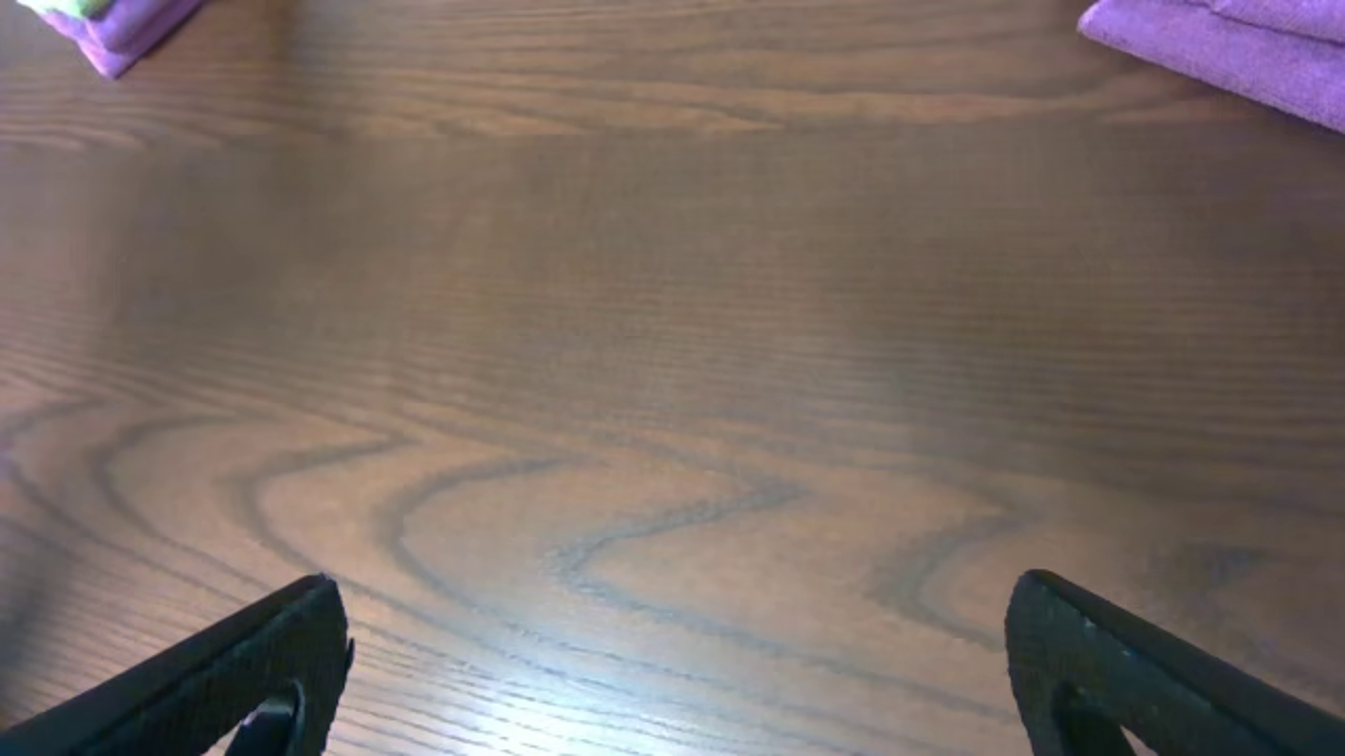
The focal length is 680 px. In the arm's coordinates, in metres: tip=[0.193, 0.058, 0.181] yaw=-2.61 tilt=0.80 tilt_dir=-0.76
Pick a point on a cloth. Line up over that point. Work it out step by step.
Cloth: pixel (1283, 70)
Going straight down, the gripper lands at: (798, 619)
Offset right in the picture ≈ 0.200 m
Offset up in the picture ≈ 0.205 m
Picture right, in the arm's axes = (cos(yaw), sin(yaw)) = (cos(-2.61), sin(-2.61)) = (-0.862, -0.507)
Picture up, in the arm's axes = (-sin(yaw), cos(yaw)) = (0.507, -0.862)
Move = offset right × picture right + offset up × picture up = 0.200 × (-0.862, -0.507) + 0.205 × (0.507, -0.862) = (-0.068, -0.278) m
New position = tip + move = (0.193, 0.058) + (-0.068, -0.278) = (0.125, -0.220) m
Length of the move = √((-0.068)² + (-0.278)²) = 0.286 m
Lined up before the move (within 0.02 m)? 0.286 ≥ 0.02, so no
